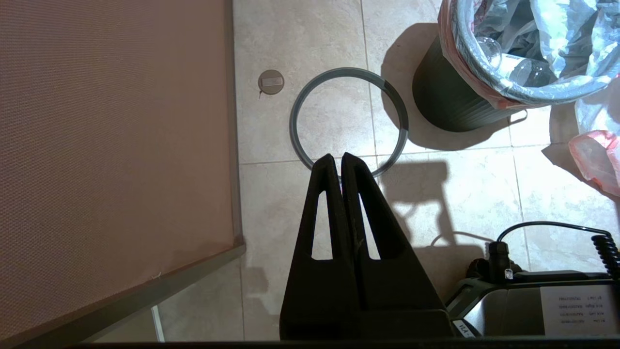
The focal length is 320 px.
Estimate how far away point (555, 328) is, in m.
0.414
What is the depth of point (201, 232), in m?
0.460
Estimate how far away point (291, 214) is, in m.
0.675
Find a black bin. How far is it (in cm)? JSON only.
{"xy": [451, 106], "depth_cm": 60.4}
